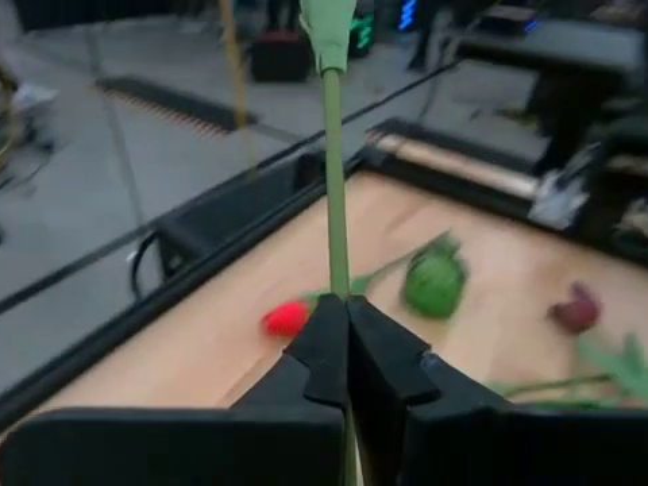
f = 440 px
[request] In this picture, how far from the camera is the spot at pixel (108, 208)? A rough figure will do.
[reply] It's 2.13 m away.
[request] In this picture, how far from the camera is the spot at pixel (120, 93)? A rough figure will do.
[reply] It's 3.43 m away.
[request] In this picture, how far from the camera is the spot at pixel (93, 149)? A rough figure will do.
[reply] It's 2.62 m away.
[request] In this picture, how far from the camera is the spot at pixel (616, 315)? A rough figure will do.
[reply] It's 0.53 m away.
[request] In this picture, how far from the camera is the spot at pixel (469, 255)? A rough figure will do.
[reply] It's 0.60 m away.
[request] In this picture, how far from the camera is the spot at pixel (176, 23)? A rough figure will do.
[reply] It's 5.55 m away.
